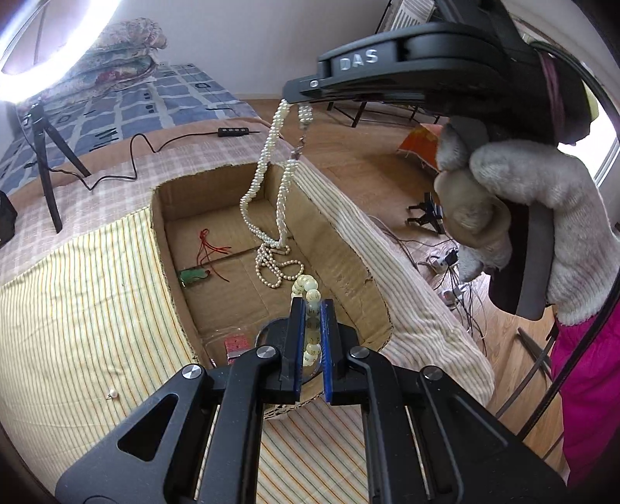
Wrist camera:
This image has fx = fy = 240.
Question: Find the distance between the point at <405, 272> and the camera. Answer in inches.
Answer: 13.4 in

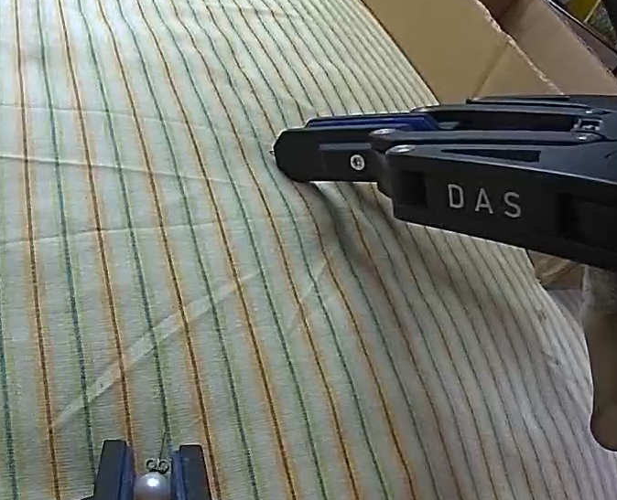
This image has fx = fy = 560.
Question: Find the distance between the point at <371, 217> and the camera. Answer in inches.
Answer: 8.2 in

